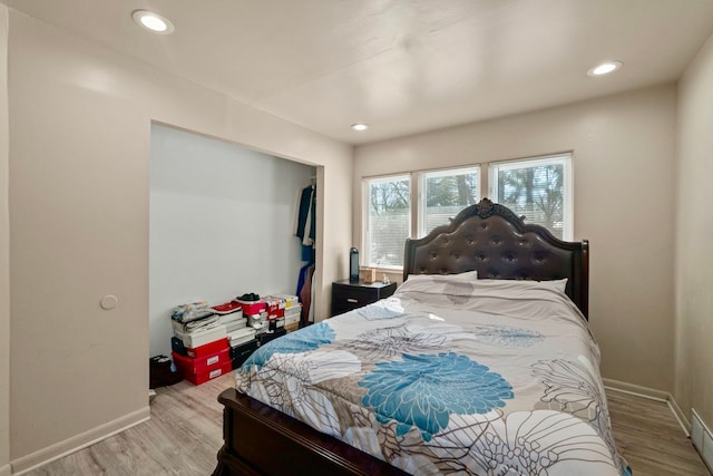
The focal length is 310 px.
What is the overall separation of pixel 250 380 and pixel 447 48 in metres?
2.22

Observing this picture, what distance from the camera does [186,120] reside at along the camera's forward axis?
239 cm

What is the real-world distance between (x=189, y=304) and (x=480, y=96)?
10.8 ft

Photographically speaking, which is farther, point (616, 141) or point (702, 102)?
point (616, 141)

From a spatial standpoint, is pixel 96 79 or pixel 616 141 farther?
pixel 616 141

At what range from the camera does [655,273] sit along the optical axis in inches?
95.3

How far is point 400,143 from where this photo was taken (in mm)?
3736

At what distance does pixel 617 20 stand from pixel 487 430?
84.7 inches

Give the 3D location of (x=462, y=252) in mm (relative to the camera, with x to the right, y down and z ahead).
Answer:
(998, 136, 2938)

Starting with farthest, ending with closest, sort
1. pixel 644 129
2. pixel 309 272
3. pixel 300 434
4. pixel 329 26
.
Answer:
pixel 309 272, pixel 644 129, pixel 329 26, pixel 300 434

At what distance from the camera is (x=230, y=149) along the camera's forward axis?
11.6ft

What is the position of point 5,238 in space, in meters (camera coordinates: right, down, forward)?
(-1.83, 0.00, 1.63)

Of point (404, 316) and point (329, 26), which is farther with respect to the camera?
point (404, 316)

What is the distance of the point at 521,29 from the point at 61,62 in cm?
265

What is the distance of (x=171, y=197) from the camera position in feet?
9.95

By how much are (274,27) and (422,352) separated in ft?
6.39

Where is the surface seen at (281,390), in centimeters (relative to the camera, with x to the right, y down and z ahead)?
(-34, 69, 142)

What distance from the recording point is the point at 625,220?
2521 mm

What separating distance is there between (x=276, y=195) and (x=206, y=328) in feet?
6.15

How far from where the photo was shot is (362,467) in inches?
42.5

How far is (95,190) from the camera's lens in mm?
1956

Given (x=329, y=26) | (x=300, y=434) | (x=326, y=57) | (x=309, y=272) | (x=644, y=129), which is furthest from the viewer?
(x=309, y=272)

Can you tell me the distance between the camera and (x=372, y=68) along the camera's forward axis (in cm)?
220
